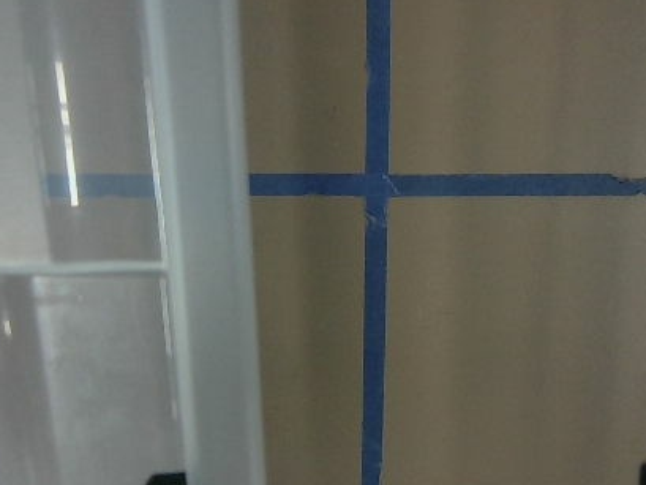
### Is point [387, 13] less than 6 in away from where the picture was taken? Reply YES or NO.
NO

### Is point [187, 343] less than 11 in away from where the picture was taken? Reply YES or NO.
YES

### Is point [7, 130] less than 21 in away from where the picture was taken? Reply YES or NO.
YES

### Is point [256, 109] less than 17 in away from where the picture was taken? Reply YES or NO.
YES

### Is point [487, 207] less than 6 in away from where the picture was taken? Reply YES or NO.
NO

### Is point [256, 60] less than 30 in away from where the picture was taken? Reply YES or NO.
YES

